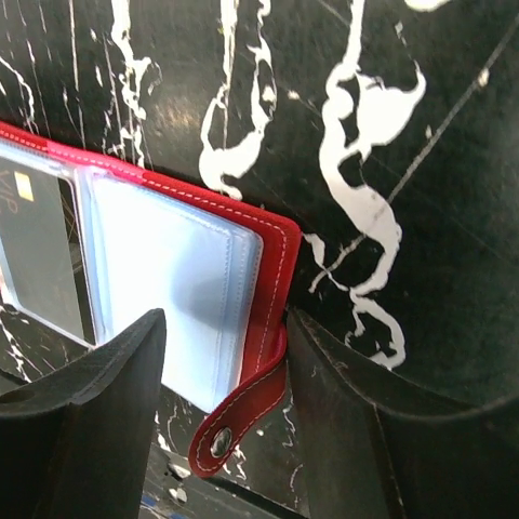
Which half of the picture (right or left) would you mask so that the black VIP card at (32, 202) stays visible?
Right
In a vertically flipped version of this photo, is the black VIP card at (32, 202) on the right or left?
Left
